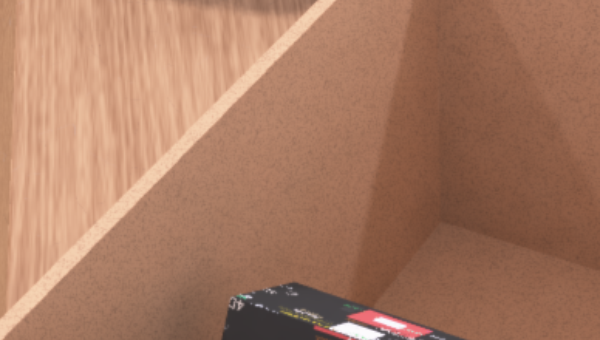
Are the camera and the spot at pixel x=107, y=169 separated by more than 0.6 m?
yes
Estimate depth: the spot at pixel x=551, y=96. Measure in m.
1.12 m
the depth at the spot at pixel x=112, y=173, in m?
1.28 m
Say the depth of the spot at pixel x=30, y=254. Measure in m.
1.22 m
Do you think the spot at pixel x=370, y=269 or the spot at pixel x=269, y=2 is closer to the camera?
the spot at pixel x=370, y=269
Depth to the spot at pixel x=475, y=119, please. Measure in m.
1.15 m
